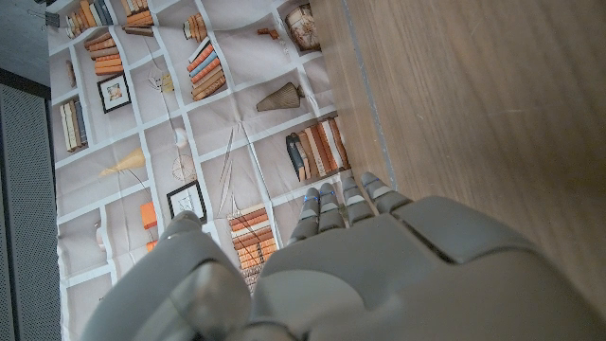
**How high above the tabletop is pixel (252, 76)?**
About 21.0 centimeters.

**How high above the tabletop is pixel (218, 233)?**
About 37.6 centimeters.

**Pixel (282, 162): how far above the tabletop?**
About 17.3 centimeters.

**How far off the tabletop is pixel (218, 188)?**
About 35.8 centimeters.

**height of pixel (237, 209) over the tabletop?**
About 31.5 centimeters.

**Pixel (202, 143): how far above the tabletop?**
About 38.7 centimeters.

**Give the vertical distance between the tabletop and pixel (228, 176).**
About 32.7 centimeters.

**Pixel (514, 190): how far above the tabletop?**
About 0.0 centimeters.

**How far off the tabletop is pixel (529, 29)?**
About 0.0 centimeters.

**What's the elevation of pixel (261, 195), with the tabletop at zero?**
About 24.6 centimeters.

